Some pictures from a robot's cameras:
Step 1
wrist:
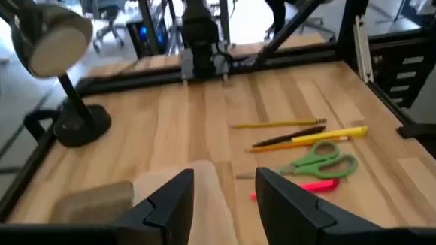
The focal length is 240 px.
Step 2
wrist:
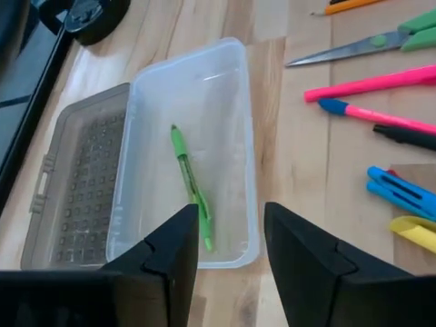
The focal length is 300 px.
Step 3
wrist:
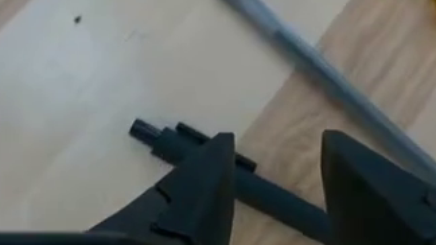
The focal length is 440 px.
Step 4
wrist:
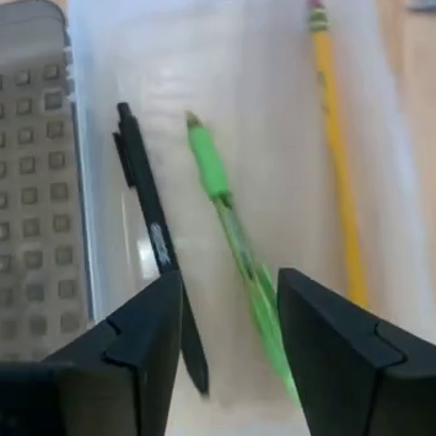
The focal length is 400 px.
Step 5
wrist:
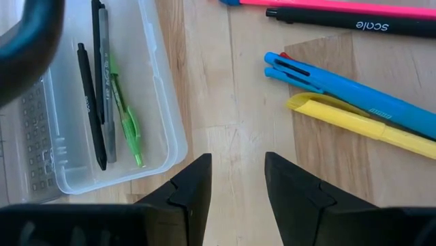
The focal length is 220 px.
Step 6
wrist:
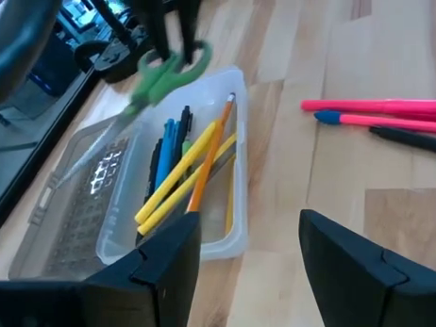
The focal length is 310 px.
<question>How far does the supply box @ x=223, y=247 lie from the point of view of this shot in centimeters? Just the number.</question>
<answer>21.7</answer>
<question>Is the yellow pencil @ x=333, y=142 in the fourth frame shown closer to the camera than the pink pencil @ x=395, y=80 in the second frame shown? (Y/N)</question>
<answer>Y</answer>
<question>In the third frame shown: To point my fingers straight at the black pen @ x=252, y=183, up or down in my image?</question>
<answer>down</answer>
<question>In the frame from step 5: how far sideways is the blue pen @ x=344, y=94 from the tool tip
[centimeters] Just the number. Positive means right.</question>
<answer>7.2</answer>
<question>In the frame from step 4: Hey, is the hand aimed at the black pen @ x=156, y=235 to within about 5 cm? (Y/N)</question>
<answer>Y</answer>
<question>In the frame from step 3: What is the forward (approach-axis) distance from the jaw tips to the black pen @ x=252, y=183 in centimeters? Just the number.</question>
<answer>2.7</answer>
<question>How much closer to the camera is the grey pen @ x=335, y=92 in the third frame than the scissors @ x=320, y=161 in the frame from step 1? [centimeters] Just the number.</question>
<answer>24.6</answer>
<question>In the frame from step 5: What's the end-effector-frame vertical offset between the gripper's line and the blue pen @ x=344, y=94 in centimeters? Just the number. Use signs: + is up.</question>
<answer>2.5</answer>
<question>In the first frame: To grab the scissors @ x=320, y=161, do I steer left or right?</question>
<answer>right</answer>
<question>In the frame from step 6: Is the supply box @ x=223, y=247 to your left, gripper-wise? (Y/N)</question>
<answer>Y</answer>
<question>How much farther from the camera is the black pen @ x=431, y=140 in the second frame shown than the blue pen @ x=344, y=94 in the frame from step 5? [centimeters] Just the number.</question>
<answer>5.5</answer>
